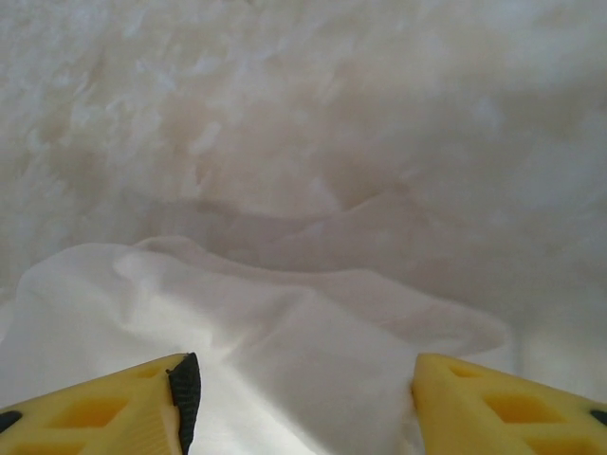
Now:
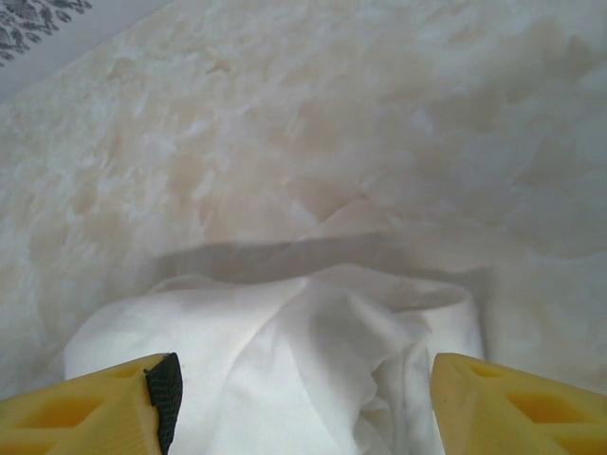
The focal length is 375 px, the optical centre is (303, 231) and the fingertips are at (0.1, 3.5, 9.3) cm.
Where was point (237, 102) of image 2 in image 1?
[259, 44]
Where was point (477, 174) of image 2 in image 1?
[545, 189]
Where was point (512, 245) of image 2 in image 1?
[574, 282]
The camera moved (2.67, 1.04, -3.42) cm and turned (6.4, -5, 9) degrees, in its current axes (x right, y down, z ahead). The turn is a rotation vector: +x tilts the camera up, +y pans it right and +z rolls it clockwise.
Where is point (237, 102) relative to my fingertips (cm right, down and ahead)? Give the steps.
Match in image 1: (259, 44)
Lens distortion: small
Corrected for the turn = (259, 44) rotated by (-6.4, 5, -9) degrees = (269, 101)
Shift in x = 269 - 237 = 32 px
Pixels from centre = 269 - 303 = -34 px
Depth = (focal length * move right - pixels from centre * move ahead) / shift = (375 * 2.67 - (-34) * (-3.42)) / 32 = (1001.25 - 116.28) / 32 = 884.97 / 32 = 27.7 cm
Right of the camera = (x - centre x) * depth / focal length = (237 - 303) * 27.7 / 375 = -4.9 cm
Down from the camera = (y - centre y) * depth / focal length = (102 - 231) * 27.7 / 375 = -9.5 cm
From the fingertips = (right, down, depth) - fingertips = (-4.9, -9.5, 27.7) - (0.1, 3.5, 9.3) = (-5.0, -13.0, 18.4) cm
Between the fingers? no
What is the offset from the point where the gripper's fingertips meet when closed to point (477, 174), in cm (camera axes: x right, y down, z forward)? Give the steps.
Match in image 1: (545, 189)
Lens distortion: small
Corrected for the turn = (545, 189) rotated by (-6.4, 5, -9) degrees = (584, 188)
Shift in x = 584 - 477 = 107 px
Pixels from centre = 584 - 303 = 281 px
Depth = (focal length * move right - pixels from centre * move ahead) / shift = (375 * 2.67 - 281 * (-3.42)) / 107 = (1001.25 - (-961.02)) / 107 = 1962.27 / 107 = 18.3 cm
Right of the camera = (x - centre x) * depth / focal length = (477 - 303) * 18.3 / 375 = 8.5 cm
Down from the camera = (y - centre y) * depth / focal length = (174 - 231) * 18.3 / 375 = -2.8 cm
From the fingertips = (right, down, depth) - fingertips = (8.5, -2.8, 18.3) - (0.1, 3.5, 9.3) = (8.4, -6.3, 9.0) cm
Between the fingers? no
